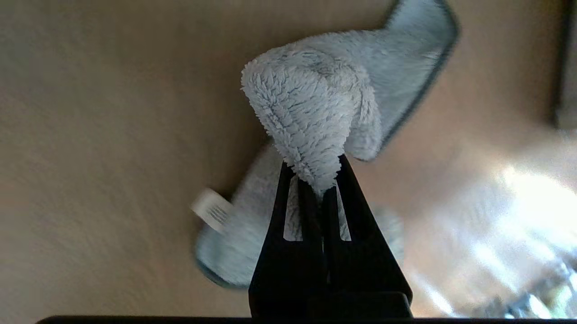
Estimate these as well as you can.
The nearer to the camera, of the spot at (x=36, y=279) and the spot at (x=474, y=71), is the spot at (x=36, y=279).
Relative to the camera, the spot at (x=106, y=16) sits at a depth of 11.6 centimetres.
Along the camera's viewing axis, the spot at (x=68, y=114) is 12.9 centimetres out.
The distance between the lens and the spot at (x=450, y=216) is 38.1 centimetres.
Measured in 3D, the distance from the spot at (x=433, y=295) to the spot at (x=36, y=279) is 61.8 centimetres.
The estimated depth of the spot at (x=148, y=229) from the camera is 18.5 centimetres.
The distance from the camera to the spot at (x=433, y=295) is 56.9 centimetres.
